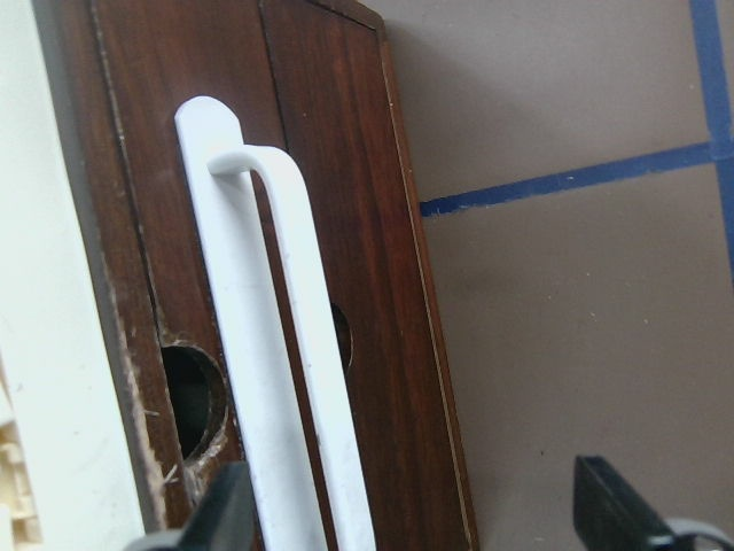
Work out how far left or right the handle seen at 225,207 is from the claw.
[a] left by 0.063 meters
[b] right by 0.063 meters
a

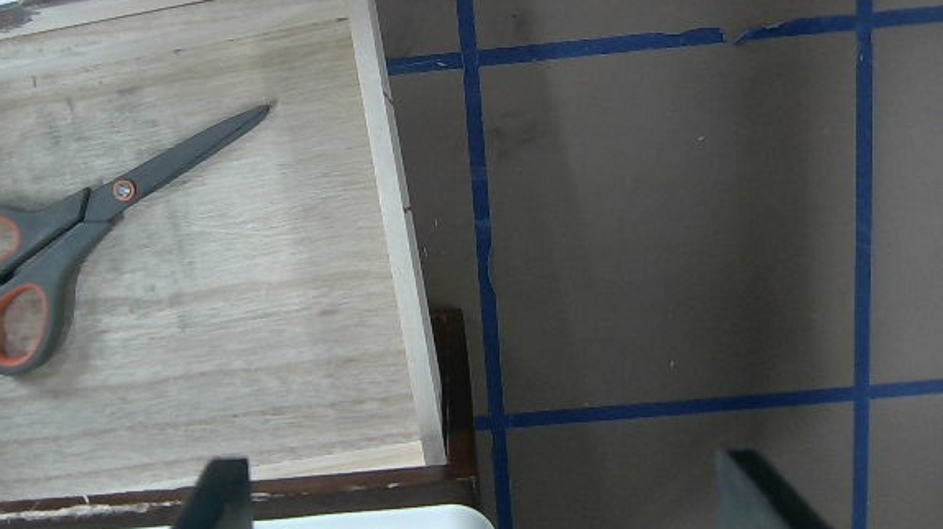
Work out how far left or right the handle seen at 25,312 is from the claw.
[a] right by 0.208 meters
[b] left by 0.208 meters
b

